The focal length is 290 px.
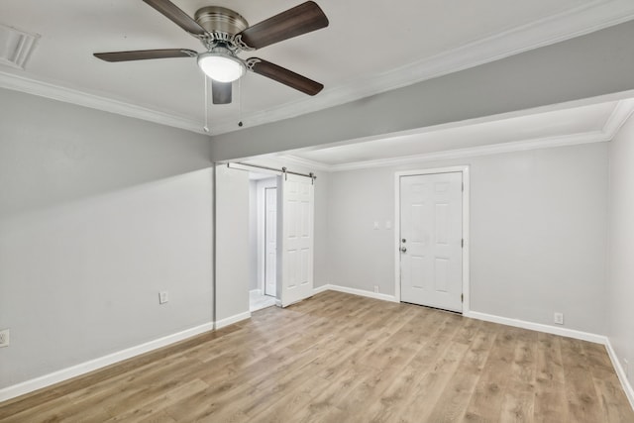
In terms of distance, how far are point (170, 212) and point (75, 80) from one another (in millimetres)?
1399

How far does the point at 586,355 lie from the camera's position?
2951 millimetres

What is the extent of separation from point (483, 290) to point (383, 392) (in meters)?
2.38

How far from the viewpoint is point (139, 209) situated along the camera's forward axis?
115 inches

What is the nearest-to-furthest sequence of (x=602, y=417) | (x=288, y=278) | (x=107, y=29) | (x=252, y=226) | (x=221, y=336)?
(x=107, y=29) < (x=602, y=417) < (x=221, y=336) < (x=288, y=278) < (x=252, y=226)

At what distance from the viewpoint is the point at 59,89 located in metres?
2.37

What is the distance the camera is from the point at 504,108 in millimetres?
1696

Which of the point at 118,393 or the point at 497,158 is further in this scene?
the point at 497,158

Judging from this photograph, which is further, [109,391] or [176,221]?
[176,221]

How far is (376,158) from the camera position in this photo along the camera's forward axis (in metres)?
4.64

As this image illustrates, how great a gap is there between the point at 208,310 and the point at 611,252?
4.45m

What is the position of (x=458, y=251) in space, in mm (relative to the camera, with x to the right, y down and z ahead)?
(2005, 563, 4152)

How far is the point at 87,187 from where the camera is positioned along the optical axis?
258 centimetres

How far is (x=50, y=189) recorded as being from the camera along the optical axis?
7.82 ft

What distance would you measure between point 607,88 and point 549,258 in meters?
2.75

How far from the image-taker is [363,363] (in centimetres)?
280

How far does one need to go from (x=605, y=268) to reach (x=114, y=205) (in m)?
5.14

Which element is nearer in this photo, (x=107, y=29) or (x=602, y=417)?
(x=107, y=29)

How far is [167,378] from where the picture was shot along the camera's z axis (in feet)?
8.27

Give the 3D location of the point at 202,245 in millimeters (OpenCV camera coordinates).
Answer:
(-1361, 401, 3479)

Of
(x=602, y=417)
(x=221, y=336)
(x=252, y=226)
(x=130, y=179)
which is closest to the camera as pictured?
(x=602, y=417)

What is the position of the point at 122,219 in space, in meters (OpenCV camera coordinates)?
(-1.86, 0.08, 2.79)

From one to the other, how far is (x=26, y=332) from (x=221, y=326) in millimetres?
1801
